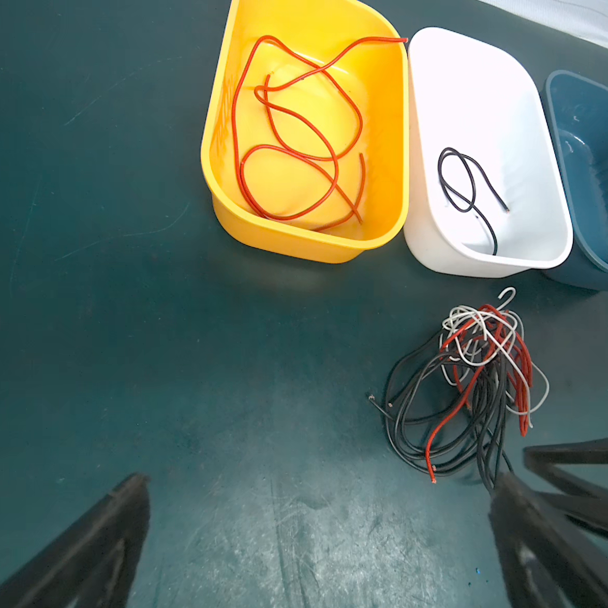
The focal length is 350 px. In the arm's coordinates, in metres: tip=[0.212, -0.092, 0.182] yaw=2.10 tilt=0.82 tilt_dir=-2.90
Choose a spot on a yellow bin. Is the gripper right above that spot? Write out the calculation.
Yellow bin: at (299, 242)
Going straight down, the gripper lands at: (241, 449)
Offset right in the picture ≈ 0.030 m
Offset up in the picture ≈ 0.140 m
Picture right, in the arm's axes = (cos(yaw), sin(yaw)) = (cos(2.10), sin(2.10)) = (-0.505, 0.863)
Picture up, in the arm's axes = (-sin(yaw), cos(yaw)) = (-0.863, -0.505)
Move = offset right · picture right + offset up · picture up = 0.030 · (-0.505, 0.863) + 0.140 · (-0.863, -0.505) = (-0.136, -0.045) m
Target = tip + move = (0.212, -0.092) + (-0.136, -0.045) = (0.076, -0.137) m
Length of the move = √((-0.136)² + (-0.045)²) = 0.143 m
Lined up (within 0.02 m)? 0.143 ≥ 0.02, so no
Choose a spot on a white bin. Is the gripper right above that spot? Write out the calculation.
White bin: at (488, 263)
Going straight down, the gripper lands at: (241, 449)
Offset right in the picture ≈ 0.195 m
Offset up in the picture ≈ 0.140 m
Picture right, in the arm's axes = (cos(yaw), sin(yaw)) = (cos(2.10), sin(2.10)) = (-0.505, 0.863)
Picture up, in the arm's axes = (-sin(yaw), cos(yaw)) = (-0.863, -0.505)
Move = offset right · picture right + offset up · picture up = 0.195 · (-0.505, 0.863) + 0.140 · (-0.863, -0.505) = (-0.219, 0.098) m
Target = tip + move = (0.212, -0.092) + (-0.219, 0.098) = (-0.007, 0.006) m
Length of the move = √((-0.219)² + 0.098²) = 0.240 m
Lined up (within 0.02 m)? 0.240 ≥ 0.02, so no
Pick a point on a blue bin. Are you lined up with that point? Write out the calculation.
Blue bin: at (601, 282)
Going straight down, the gripper lands at: (241, 449)
Offset right in the picture ≈ 0.369 m
Offset up in the picture ≈ 0.150 m
Picture right, in the arm's axes = (cos(yaw), sin(yaw)) = (cos(2.10), sin(2.10)) = (-0.505, 0.863)
Picture up, in the arm's axes = (-sin(yaw), cos(yaw)) = (-0.863, -0.505)
Move = offset right · picture right + offset up · picture up = 0.369 · (-0.505, 0.863) + 0.150 · (-0.863, -0.505) = (-0.316, 0.243) m
Target = tip + move = (0.212, -0.092) + (-0.316, 0.243) = (-0.104, 0.151) m
Length of the move = √((-0.316)² + 0.243²) = 0.399 m
Lined up (within 0.02 m)? 0.399 ≥ 0.02, so no
